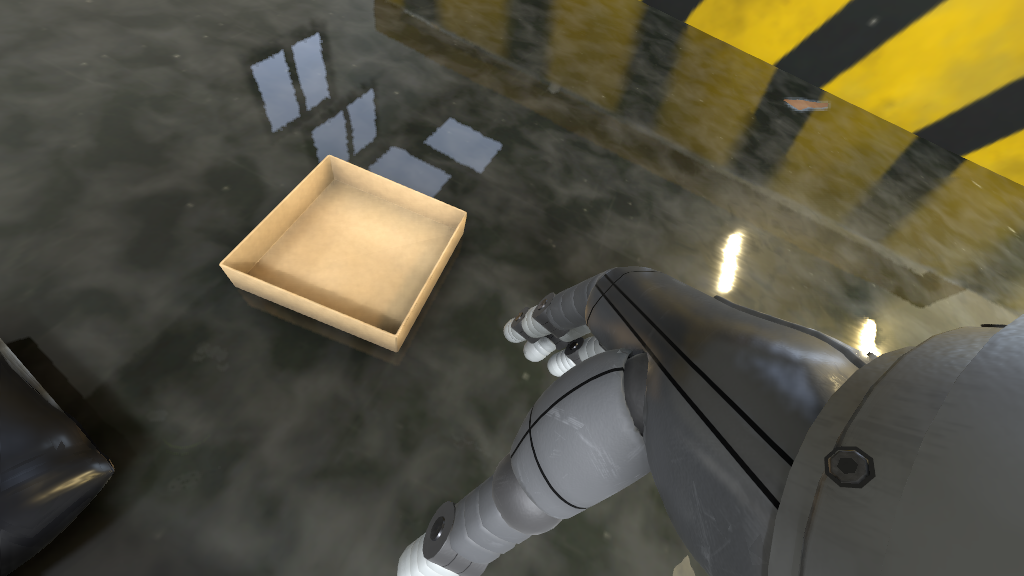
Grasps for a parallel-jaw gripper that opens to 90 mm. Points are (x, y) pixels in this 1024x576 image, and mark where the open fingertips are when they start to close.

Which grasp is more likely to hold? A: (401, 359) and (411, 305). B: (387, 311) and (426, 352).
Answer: B

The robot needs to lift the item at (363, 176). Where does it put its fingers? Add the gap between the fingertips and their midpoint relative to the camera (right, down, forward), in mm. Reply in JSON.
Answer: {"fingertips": [[424, 264], [455, 279]], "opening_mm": 30, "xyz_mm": [-63, -14, 332]}

